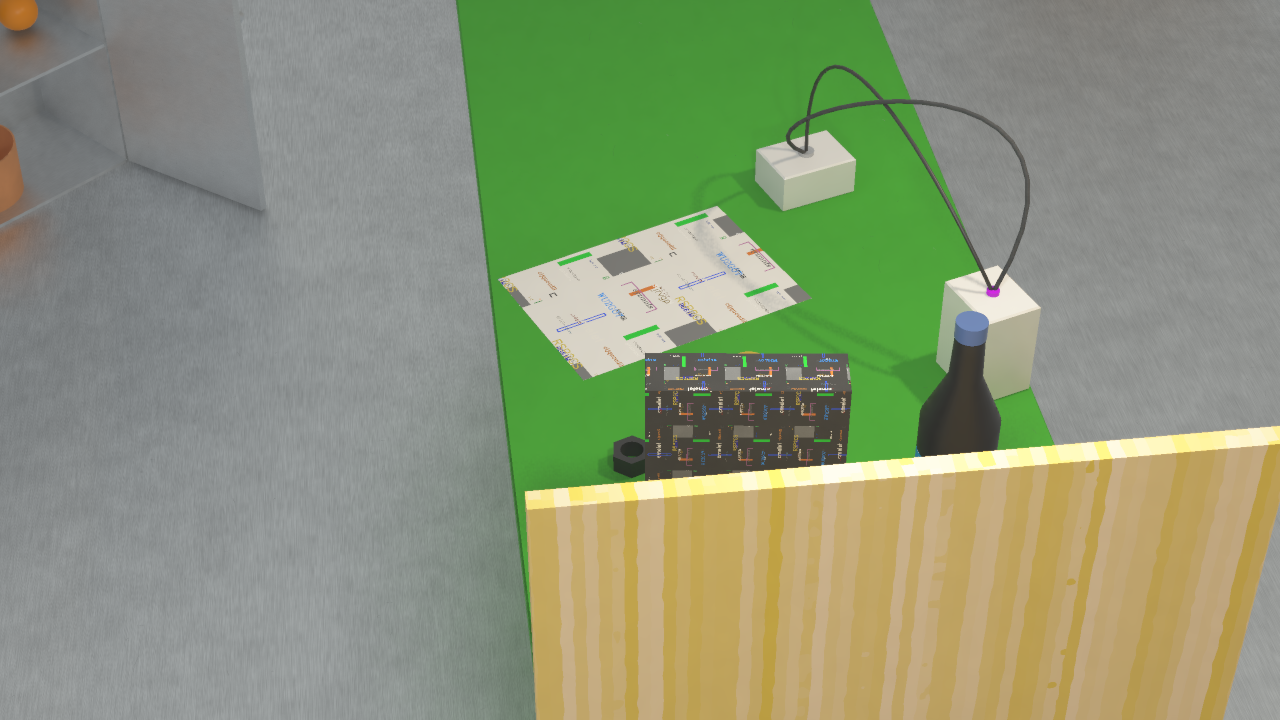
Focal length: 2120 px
lens-to-nut seen at (627,462) distance (m) ... 2.18
lens-to-spot at pixel (757,264) distance (m) ... 2.48
lens-to-spot at pixel (791,339) distance (m) ... 2.37
lens-to-spot at pixel (1061,317) distance (m) ... 3.43
lens-to-spot at pixel (102,171) distance (m) ... 3.75
lens-to-spot at pixel (597,299) distance (m) ... 2.42
